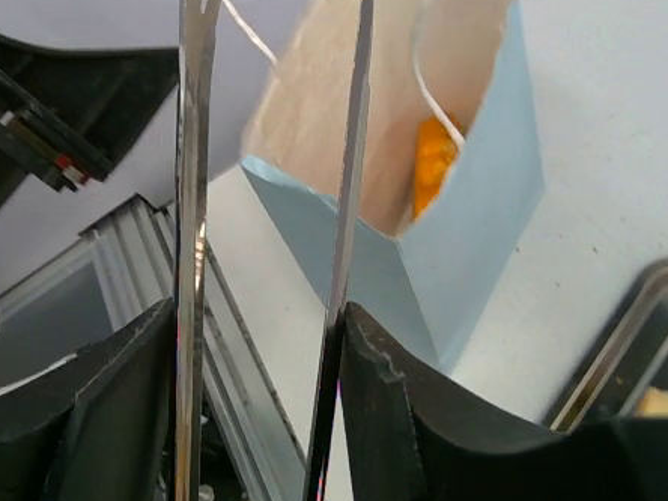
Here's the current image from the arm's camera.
Looking at this photo, is the point at [203, 420] or the bag located at [479, 212] farther from where the picture was taken?
Answer: The point at [203, 420].
Looking at this photo, is the point at [462, 349] or the bread located at [431, 164] farther from where the picture was taken?
Answer: The point at [462, 349].
Looking at this photo, is the point at [85, 229] or the point at [444, 80] farther from where the picture was taken?
Answer: The point at [85, 229].
Looking at this photo, is the point at [215, 130] or the point at [655, 369] farther from where the picture was taken?
Answer: The point at [215, 130].
How far back from the lens is the point at [349, 388]?
Answer: Approximately 12.8 cm.
